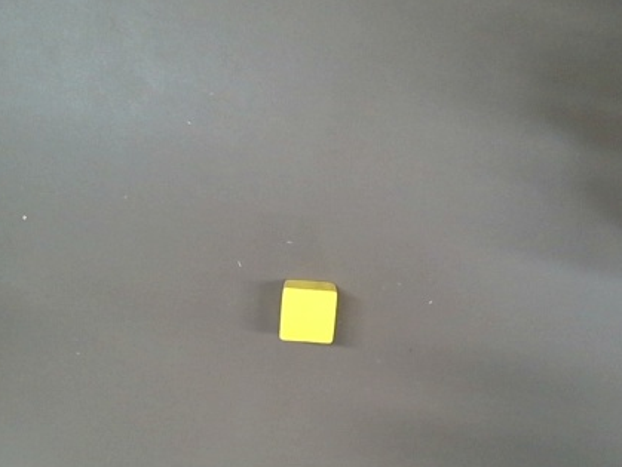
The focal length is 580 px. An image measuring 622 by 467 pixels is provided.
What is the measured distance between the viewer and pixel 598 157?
54.8 cm

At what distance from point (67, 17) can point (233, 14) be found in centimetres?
15.6

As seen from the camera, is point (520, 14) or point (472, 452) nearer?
point (520, 14)

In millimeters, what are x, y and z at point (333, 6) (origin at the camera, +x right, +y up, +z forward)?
(20, 206, 543)

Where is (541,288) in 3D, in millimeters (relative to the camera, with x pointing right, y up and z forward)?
(225, -54, 561)

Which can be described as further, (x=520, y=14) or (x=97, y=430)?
(x=97, y=430)

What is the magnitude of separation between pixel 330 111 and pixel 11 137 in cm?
31.0

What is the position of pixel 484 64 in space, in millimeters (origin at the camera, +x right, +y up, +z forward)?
(159, 154, 543)

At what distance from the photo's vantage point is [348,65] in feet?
1.79

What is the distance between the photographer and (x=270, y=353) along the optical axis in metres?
0.57

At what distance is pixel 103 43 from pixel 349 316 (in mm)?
350

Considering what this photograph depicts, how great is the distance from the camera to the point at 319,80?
54.9cm

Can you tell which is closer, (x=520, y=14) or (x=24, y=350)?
(x=520, y=14)

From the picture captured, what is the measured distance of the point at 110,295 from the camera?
0.57 meters

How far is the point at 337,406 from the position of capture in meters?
0.58

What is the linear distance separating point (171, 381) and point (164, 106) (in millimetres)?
275

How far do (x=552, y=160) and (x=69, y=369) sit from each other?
52.4 centimetres

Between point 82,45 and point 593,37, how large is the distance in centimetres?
47.1

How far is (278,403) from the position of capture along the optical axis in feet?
1.90

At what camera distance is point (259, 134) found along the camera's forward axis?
55.5cm

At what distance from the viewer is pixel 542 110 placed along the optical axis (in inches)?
21.47
